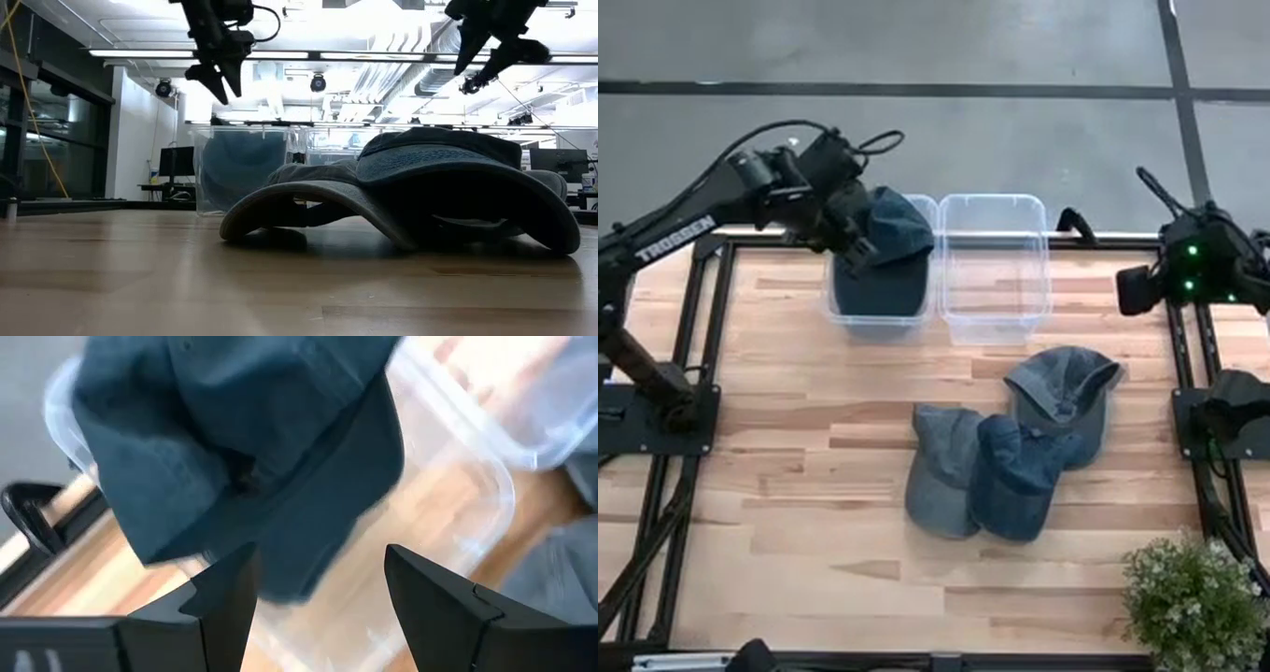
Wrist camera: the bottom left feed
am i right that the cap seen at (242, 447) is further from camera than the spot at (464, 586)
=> Yes.
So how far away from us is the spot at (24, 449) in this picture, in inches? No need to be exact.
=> 43 in.
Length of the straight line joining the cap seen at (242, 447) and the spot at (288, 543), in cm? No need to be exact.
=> Around 9 cm.
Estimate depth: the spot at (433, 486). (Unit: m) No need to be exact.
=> The depth is 0.35 m.
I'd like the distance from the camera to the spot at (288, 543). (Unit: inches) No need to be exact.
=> 9 in from the camera.
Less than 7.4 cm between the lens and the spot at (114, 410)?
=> No.
